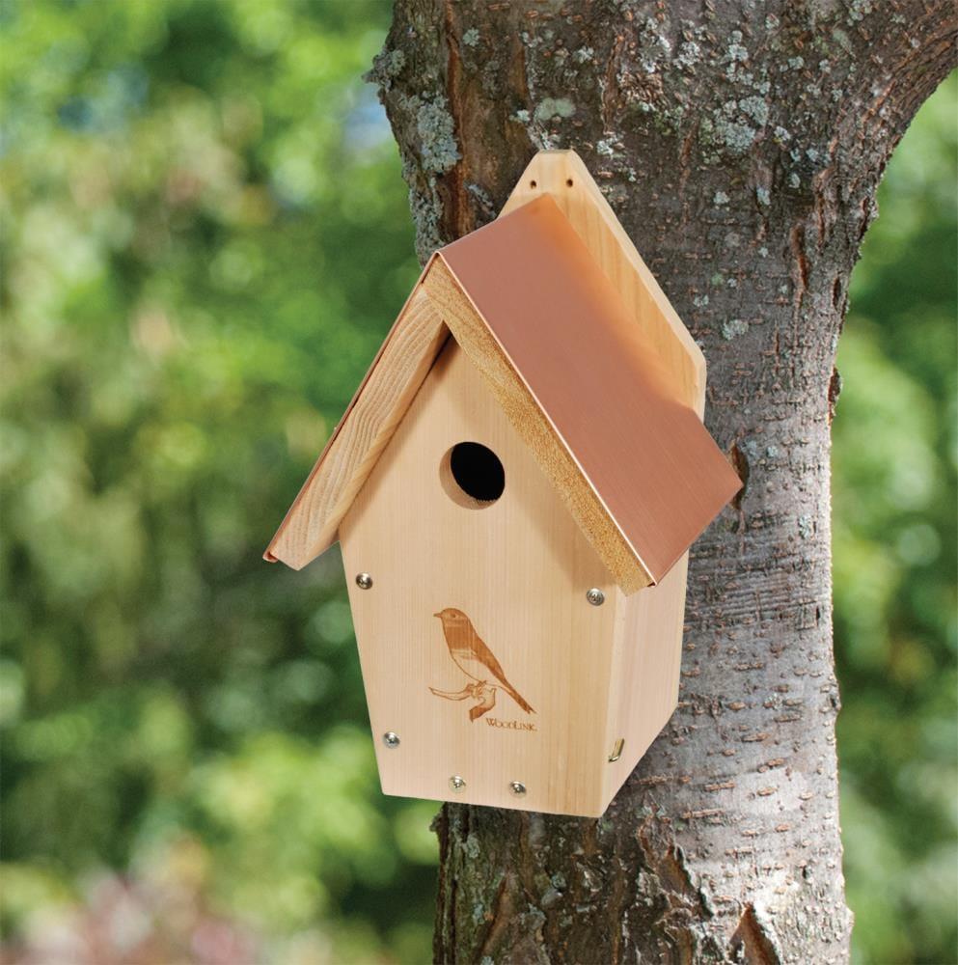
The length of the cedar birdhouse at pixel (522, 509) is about 0.393 meters.
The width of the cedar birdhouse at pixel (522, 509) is 0.242 meters.
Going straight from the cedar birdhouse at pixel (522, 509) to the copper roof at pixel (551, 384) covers 0.080 meters.
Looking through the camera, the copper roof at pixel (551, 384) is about 1.145 meters away.
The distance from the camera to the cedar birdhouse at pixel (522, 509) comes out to 1.176 meters.
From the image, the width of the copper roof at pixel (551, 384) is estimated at 0.247 meters.
